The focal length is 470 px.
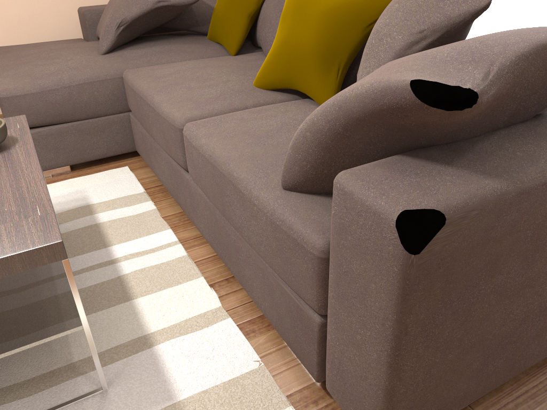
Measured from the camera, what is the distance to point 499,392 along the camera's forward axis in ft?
4.61

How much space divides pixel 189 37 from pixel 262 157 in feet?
6.77

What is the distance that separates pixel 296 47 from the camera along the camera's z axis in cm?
197

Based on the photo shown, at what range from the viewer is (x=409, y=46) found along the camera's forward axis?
4.71 ft

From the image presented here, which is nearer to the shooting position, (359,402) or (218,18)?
(359,402)

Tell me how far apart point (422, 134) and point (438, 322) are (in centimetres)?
41

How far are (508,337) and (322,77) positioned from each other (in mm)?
1173

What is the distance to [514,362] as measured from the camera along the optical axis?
1.31 meters

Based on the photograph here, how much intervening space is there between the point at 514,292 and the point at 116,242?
1641 mm

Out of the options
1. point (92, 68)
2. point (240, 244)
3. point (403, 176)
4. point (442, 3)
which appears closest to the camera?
point (403, 176)

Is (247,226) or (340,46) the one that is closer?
(247,226)

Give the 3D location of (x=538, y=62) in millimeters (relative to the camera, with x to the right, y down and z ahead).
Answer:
(577, -311, 1030)

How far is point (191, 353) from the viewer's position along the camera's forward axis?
1.57 m

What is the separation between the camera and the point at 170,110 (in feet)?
6.72

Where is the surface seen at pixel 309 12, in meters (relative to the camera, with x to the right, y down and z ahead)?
(0.15, -0.79, 1.94)

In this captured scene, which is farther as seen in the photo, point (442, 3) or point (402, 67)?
point (442, 3)

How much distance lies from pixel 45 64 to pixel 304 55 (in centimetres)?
166

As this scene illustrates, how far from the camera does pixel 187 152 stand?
1.91 m

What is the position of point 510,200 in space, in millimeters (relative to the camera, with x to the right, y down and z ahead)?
(471, -8, 940)

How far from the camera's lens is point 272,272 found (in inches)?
57.5

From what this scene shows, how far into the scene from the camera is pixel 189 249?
209 centimetres

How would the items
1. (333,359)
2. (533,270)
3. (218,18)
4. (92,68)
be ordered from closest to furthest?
(533,270), (333,359), (92,68), (218,18)

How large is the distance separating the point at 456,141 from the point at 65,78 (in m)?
2.20
